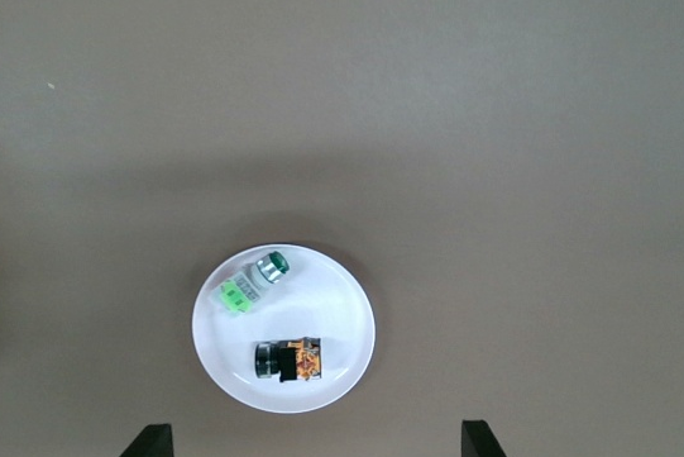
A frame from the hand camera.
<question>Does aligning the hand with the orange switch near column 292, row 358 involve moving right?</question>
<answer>no</answer>
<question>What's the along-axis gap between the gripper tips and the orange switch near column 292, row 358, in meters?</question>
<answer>Looks like 0.318m.</answer>
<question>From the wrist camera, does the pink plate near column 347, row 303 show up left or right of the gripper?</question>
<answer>For the pink plate near column 347, row 303, it's right.</answer>
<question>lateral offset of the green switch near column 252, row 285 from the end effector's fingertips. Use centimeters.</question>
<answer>Estimate: 7.9cm to the left.</answer>
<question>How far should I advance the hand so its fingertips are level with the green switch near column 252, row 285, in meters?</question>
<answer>About 0.308m, forward only.</answer>
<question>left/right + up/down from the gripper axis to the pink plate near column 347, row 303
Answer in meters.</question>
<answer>You'd move 0.012m to the right and 0.031m down.</answer>
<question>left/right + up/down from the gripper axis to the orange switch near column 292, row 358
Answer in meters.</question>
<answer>Go 0.043m to the left and 0.084m down.</answer>
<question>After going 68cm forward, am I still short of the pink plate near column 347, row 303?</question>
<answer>no</answer>
